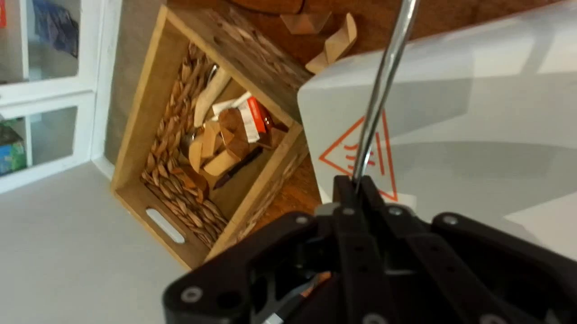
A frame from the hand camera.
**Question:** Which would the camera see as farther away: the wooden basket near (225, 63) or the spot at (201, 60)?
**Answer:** Measured from the camera, the farther of the wooden basket near (225, 63) and the spot at (201, 60) is the spot at (201, 60).

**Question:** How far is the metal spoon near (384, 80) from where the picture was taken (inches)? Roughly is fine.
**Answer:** The metal spoon near (384, 80) sits 6 inches from the camera.

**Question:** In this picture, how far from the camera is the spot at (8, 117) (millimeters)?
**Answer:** The range from the camera to the spot at (8, 117) is 1306 millimeters.

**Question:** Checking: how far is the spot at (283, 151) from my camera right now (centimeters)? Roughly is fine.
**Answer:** The spot at (283, 151) is at a depth of 32 centimeters.

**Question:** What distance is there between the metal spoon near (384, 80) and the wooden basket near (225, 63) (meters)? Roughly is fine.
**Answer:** The segment joining the metal spoon near (384, 80) and the wooden basket near (225, 63) has a length of 0.20 meters.

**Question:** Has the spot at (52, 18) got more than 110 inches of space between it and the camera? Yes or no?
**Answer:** No.

